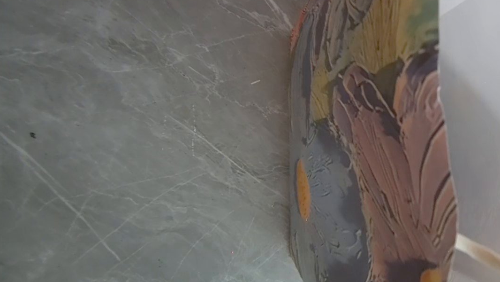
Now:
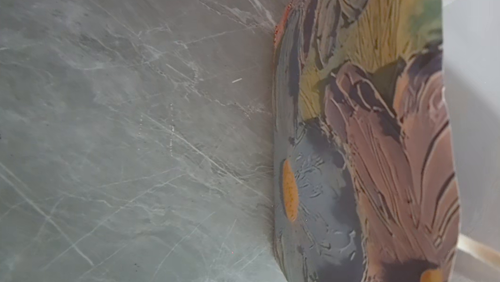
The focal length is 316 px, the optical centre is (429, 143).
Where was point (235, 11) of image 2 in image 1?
[254, 14]
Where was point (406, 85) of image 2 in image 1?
moved
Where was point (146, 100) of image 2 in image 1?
[169, 102]
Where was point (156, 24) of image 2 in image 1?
[180, 28]
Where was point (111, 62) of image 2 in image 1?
[138, 65]
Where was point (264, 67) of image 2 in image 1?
[282, 69]
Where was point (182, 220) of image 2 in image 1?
[203, 217]
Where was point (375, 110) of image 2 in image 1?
moved
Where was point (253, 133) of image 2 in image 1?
[271, 134]
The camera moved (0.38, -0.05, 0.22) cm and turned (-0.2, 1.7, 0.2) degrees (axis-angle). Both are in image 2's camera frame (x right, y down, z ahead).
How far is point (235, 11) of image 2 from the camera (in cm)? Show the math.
Match in image 1: (254, 14)
Lens distortion: small, but non-square pixels can throw off triangulation
Depth ≈ 28.8 cm
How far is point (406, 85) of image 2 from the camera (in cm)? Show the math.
Match in image 1: it moved, so can't triangulate
Depth ≈ 9.5 cm
